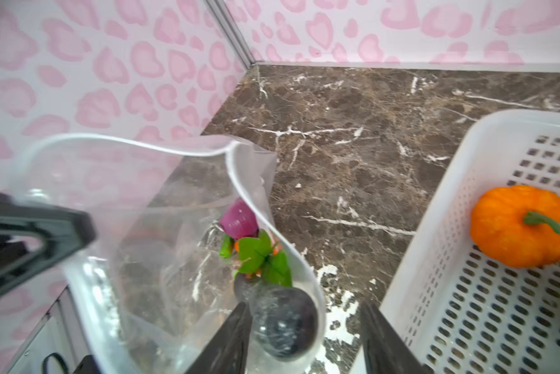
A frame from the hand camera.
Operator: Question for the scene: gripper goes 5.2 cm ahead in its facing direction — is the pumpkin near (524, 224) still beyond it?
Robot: Yep
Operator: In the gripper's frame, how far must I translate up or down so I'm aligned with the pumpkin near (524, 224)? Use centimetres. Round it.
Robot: It's 3 cm down.
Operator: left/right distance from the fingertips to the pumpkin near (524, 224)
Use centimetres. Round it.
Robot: Just about 21 cm to the right.
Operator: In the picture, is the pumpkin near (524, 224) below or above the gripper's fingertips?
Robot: In the picture, the pumpkin near (524, 224) is above the gripper's fingertips.
